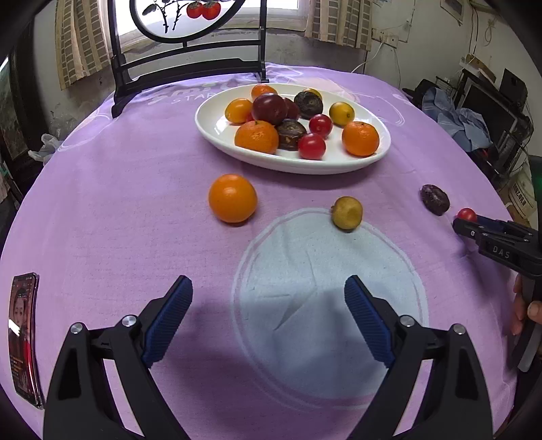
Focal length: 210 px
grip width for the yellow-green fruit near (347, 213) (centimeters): 2.8
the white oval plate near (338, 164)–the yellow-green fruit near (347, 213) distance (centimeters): 4.2
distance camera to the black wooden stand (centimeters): 35.1
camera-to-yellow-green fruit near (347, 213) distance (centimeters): 15.6
